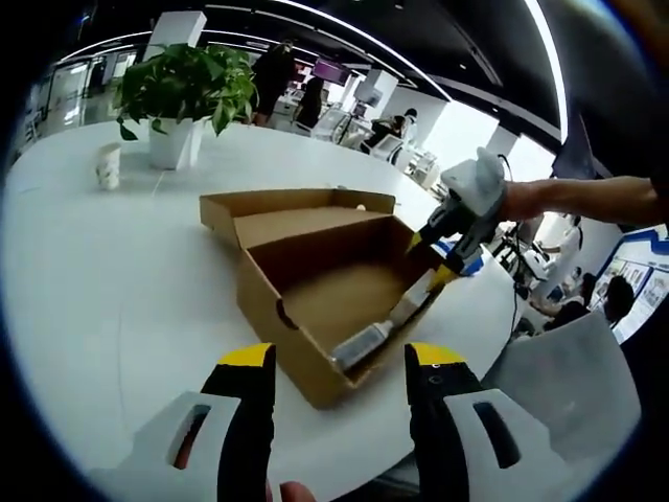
Can you tell how far the spot at (336, 408) is from the camera? No need to be exact.
I'd say 191 mm.
Less than 79 mm between the lens and the spot at (217, 351)?
Nope
From the camera's point of view, is the spot at (345, 426) more than 400 mm away?
Nope
how far away is the spot at (232, 99) from the camera in this shot
No need to be exact.
The depth is 398 mm.
camera-to-spot at (405, 69) minus camera-to-spot at (502, 211)? No need to be exact.
3994 mm.
what depth is the spot at (313, 98) at
No need to be exact.
Close to 2326 mm.
Give the 3D distance separating the spot at (217, 351) and the spot at (405, 69). No need to be exact.
Close to 6570 mm.
Please determine how far apart the spot at (336, 408) and the spot at (232, 99) are. No need to be exact.
Around 631 mm.
